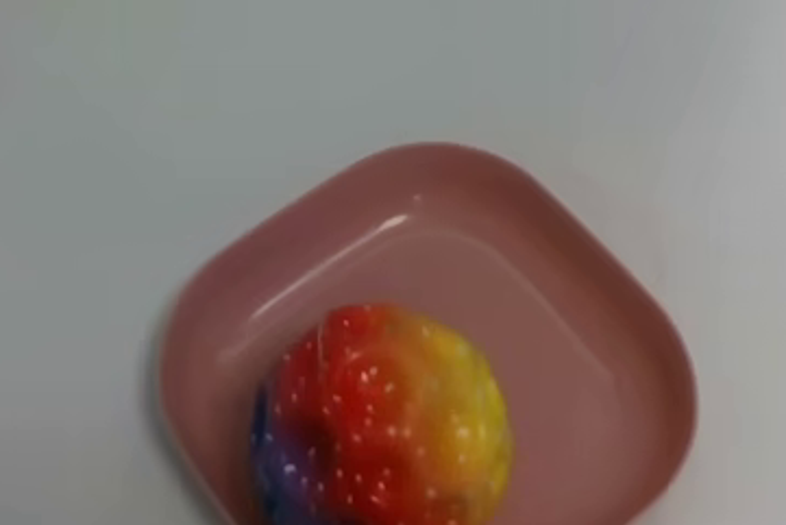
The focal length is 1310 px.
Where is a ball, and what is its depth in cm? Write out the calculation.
Position in the image: (379, 445)
Endpoints: (251, 441), (510, 441)
Size in the image = 510 - 251 = 259 px
Physical size ≈ 6.6 cm
Depth = focal length · physical size / size in the image = 1310 · 6.6 / 259 = 33.4 cm
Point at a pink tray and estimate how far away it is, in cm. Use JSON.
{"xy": [443, 229], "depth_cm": 41.4}
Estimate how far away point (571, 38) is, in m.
0.462
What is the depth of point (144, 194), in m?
0.433
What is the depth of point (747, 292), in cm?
40.0
